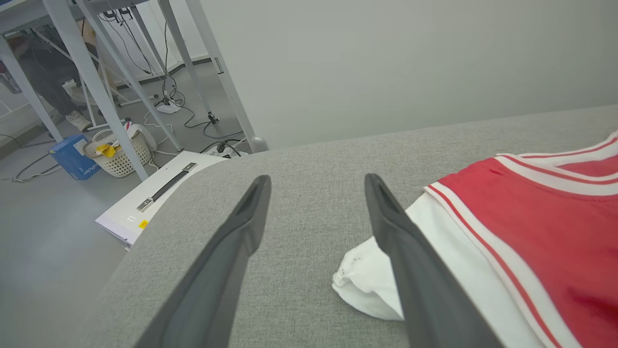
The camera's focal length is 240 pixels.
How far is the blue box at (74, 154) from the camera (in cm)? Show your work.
True size ≈ 19.0 cm
Edges: (63, 139), (90, 176)
Size in the image = sqrt((90 - 63)^2 + (176 - 139)^2) = 46 px
Distance = focal length * true size / size in the image = 240 * 19.0 / 46 = 99.1 cm
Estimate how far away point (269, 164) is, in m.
0.317
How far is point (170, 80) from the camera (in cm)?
182.4
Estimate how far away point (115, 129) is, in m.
0.765
